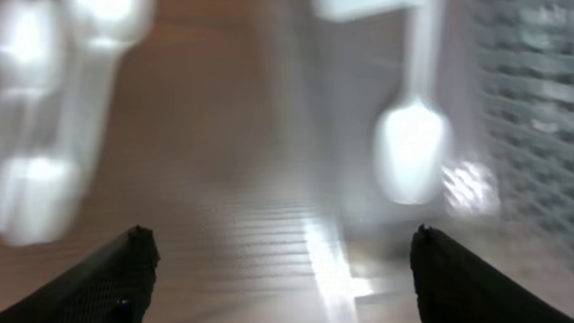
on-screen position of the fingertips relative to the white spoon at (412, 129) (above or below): below
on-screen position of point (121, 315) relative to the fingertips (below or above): below
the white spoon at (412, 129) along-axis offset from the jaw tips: 0.155 m
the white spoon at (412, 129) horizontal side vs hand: right
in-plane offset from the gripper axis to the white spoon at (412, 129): right: 0.087 m, down: 0.055 m
